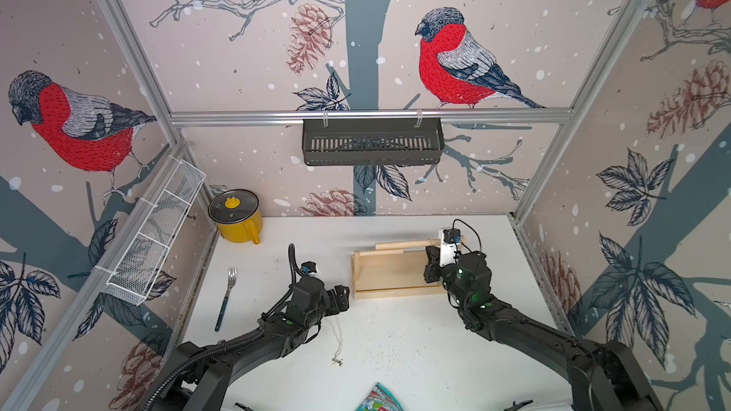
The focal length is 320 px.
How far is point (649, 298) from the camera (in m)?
0.69
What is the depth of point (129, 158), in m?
0.82
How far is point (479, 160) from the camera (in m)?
1.09
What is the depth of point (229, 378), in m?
0.45
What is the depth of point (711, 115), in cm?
55.3
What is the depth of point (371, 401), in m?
0.78
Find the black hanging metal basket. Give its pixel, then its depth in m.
(345, 141), 1.077 m
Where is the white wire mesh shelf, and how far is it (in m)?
(134, 275), 0.801 m
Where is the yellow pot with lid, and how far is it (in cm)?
(237, 215), 108.3 cm
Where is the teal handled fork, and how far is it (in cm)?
(232, 271), 105.5 cm
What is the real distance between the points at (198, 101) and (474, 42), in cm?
77.6
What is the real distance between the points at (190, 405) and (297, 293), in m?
0.29
